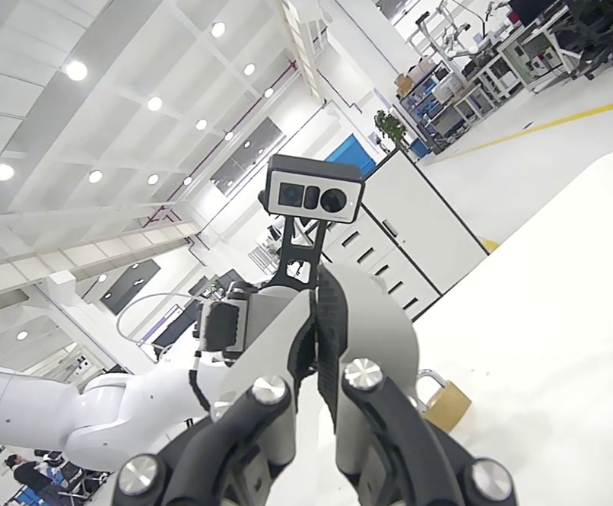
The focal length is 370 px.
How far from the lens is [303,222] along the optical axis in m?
0.276

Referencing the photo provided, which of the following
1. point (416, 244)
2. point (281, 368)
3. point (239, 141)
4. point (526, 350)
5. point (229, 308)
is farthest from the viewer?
point (239, 141)

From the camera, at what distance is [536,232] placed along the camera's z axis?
50.6cm

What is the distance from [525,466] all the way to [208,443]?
26.9 centimetres

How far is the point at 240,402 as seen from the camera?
8.0 cm

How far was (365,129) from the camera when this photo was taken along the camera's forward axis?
20.092ft

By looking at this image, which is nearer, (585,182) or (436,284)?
(585,182)

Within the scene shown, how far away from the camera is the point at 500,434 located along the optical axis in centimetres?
28.0

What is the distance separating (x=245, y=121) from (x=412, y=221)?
16.141 ft

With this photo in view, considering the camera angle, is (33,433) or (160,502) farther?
(33,433)

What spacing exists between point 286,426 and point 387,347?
0.114ft

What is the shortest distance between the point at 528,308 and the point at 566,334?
0.240 ft

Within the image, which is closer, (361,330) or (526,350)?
(361,330)

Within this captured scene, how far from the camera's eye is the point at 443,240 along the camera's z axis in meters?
1.947

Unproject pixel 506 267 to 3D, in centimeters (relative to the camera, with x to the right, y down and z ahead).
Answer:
(27.6, 2.0, 49.6)

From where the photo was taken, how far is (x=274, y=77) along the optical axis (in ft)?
20.346

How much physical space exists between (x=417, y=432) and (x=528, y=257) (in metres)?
0.477

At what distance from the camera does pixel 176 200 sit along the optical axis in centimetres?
606.5

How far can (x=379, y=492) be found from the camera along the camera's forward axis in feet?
0.242

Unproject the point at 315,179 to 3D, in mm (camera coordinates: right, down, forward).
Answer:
(8, -49, 249)

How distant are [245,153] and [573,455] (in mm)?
6247

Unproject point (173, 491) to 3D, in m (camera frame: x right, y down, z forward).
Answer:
(-0.023, 0.042, 0.059)

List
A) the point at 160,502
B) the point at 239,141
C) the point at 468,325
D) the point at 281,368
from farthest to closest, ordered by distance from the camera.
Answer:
the point at 239,141 → the point at 468,325 → the point at 281,368 → the point at 160,502
